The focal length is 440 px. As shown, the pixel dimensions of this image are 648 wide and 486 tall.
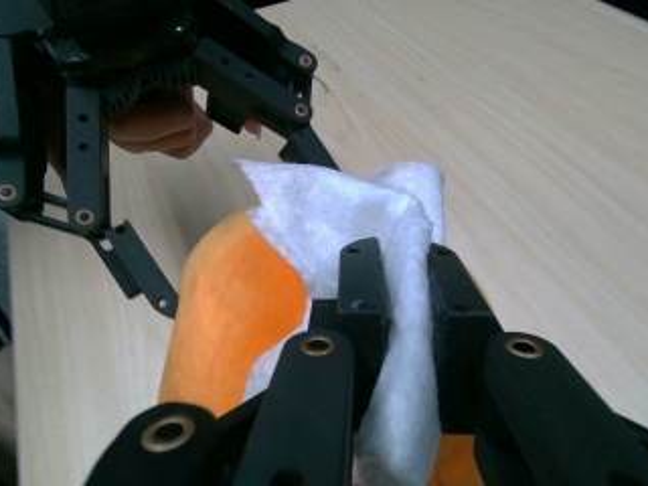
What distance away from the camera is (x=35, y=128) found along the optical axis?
15.4 cm

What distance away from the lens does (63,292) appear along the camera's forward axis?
0.273 meters

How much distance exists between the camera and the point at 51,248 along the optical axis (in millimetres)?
297

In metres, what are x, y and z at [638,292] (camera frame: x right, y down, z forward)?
(0.177, 0.028, 0.236)

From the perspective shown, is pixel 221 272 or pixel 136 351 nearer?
pixel 221 272

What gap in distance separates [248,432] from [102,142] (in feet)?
0.406

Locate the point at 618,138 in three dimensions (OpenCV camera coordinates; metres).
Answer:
(0.225, -0.080, 0.321)

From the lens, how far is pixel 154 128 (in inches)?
7.85

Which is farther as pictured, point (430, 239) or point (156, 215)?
point (156, 215)

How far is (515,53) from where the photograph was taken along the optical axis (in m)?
0.410

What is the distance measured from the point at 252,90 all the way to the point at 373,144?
18.3cm

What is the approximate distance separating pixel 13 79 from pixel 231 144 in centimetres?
21.4

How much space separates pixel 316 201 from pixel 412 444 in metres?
0.064

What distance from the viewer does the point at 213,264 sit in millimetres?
121

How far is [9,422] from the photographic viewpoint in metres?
0.312

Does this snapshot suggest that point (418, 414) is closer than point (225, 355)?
Yes

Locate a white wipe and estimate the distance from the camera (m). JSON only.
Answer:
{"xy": [367, 231], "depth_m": 0.102}

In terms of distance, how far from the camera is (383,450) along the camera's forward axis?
0.227ft
